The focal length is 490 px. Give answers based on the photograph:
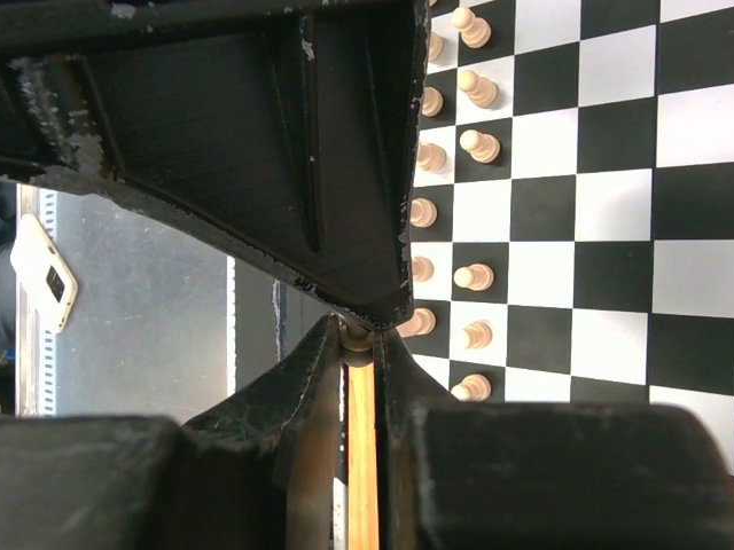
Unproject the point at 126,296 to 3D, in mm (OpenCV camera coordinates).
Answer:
(-262, 23, 541)

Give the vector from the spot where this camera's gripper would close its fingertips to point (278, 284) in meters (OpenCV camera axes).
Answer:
(-0.070, -0.009, 0.256)

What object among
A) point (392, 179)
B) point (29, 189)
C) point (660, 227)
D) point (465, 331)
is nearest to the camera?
point (392, 179)

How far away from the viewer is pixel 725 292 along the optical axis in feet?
0.72

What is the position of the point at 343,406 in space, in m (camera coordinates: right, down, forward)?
(-0.017, 0.099, 0.374)

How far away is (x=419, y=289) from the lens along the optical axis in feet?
1.02

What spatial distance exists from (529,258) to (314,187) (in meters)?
0.20

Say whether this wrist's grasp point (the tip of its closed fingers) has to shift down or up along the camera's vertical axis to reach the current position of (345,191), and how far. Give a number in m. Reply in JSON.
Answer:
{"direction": "up", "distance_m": 0.036}

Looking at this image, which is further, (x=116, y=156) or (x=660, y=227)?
(x=660, y=227)

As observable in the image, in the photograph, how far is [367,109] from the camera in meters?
0.10

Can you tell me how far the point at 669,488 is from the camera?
0.100 feet

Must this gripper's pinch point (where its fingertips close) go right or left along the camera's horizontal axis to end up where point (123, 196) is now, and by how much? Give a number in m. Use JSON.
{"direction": "left", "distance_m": 0.037}

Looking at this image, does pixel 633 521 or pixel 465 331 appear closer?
pixel 633 521

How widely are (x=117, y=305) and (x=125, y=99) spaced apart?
532 mm

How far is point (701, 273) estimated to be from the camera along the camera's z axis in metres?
0.23

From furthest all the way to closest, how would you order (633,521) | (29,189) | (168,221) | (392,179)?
(29,189), (392,179), (168,221), (633,521)

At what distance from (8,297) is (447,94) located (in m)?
0.82

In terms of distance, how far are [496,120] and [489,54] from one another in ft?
0.13

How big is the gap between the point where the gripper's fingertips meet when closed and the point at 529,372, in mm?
157

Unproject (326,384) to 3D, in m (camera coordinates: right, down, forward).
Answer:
(-0.008, 0.023, 0.102)

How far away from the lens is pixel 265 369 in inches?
16.38

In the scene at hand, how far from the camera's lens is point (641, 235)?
23.9 centimetres

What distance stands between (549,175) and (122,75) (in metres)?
0.23

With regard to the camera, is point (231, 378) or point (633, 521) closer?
point (633, 521)

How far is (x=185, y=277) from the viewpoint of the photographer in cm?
48.0

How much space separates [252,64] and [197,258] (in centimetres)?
40.5

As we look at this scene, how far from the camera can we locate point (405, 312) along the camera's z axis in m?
0.13
